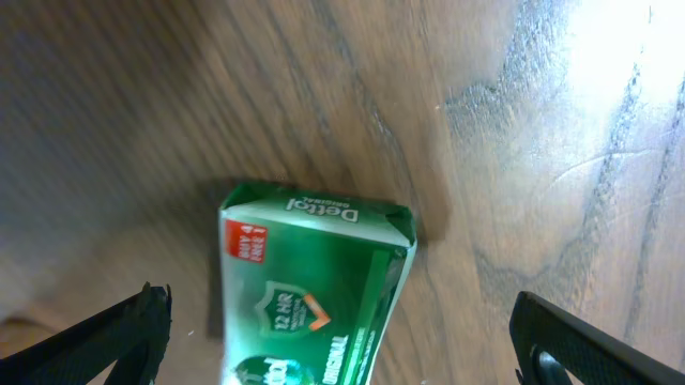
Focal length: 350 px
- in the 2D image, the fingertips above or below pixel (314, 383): above
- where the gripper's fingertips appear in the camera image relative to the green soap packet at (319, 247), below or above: below
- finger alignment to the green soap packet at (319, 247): 0.5 cm left, 1.7 cm up
